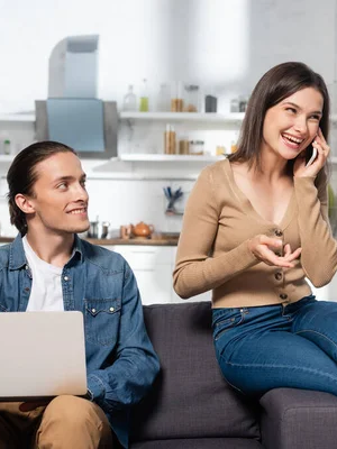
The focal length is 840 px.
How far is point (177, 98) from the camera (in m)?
6.277
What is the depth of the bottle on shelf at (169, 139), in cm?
623.4
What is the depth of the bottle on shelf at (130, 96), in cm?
634.8
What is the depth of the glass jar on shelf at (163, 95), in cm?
634.0
